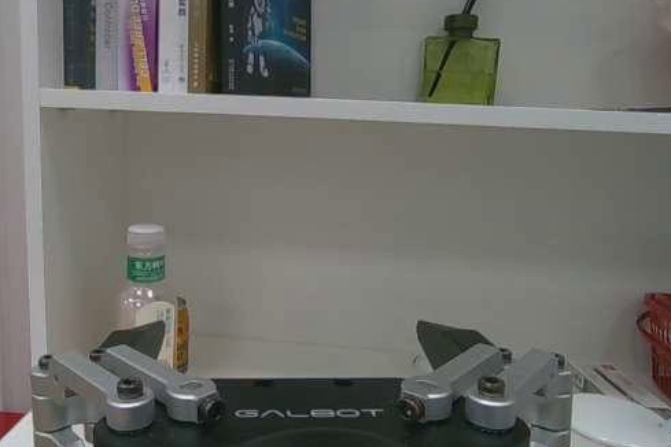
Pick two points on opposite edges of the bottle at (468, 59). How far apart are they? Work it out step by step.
Real size: about 8.9 cm
Edge pixels: (423, 56), (497, 61)
Size in the image = sqrt((497 - 423)^2 + (61 - 56)^2) = 74 px
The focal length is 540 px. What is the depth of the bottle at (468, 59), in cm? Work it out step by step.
Distance = focal length * real size / size in the image = 540 * 8.9 / 74 = 64.9 cm
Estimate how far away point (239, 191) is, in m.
0.766
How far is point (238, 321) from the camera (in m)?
0.796
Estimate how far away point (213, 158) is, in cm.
76.2
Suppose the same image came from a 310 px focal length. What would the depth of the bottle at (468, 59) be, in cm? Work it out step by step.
Distance = focal length * real size / size in the image = 310 * 8.9 / 74 = 37.3 cm
